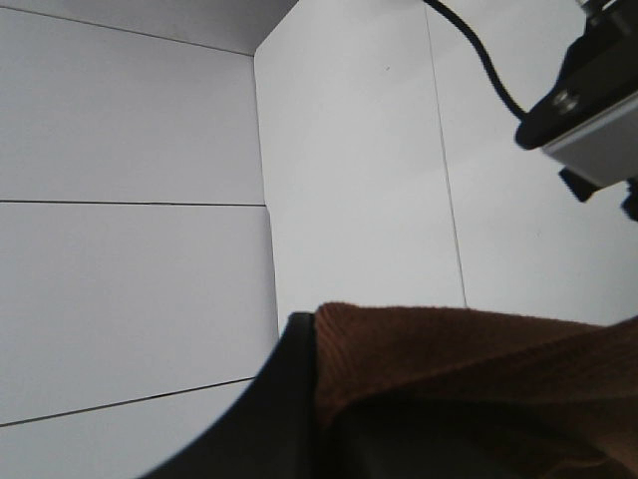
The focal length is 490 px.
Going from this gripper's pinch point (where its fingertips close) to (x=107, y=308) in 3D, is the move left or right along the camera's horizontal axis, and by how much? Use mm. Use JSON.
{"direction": "left", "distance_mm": 409}

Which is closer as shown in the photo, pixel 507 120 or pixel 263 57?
pixel 507 120

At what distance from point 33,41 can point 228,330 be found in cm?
70.5

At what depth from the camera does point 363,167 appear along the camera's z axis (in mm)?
886

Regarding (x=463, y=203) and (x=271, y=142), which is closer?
(x=463, y=203)

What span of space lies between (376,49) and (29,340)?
0.797 metres

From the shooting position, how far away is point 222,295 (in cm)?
110.3

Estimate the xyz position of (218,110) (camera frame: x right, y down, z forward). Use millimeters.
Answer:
(-235, -257, 1180)

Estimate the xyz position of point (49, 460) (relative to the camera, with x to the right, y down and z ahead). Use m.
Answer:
(-0.470, 0.426, 0.870)

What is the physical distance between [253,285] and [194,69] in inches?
20.72

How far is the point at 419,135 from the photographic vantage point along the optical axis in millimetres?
764

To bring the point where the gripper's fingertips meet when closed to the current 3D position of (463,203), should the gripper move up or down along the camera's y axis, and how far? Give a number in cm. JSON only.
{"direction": "up", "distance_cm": 5.2}

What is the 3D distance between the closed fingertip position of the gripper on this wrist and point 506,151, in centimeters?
57.8

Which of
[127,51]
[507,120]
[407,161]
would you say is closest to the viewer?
[507,120]

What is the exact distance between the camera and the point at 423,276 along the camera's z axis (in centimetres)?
76.1

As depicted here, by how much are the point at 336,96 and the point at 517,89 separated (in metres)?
0.403

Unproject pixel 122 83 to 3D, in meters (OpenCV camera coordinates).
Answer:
(-0.416, -0.286, 1.057)

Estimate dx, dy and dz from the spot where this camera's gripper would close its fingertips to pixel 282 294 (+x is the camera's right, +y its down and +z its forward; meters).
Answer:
(-0.081, 0.149, 1.030)

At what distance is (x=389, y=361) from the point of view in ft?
0.279

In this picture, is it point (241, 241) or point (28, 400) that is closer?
point (28, 400)

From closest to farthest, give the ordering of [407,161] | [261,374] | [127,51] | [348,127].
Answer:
[261,374] < [407,161] < [348,127] < [127,51]

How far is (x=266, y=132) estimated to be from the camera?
1209 millimetres

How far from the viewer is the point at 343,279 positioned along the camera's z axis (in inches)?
37.02

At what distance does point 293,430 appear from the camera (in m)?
0.070

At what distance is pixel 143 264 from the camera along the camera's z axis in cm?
101.8

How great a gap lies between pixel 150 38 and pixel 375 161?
617 millimetres

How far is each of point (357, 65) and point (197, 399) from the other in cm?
74.3
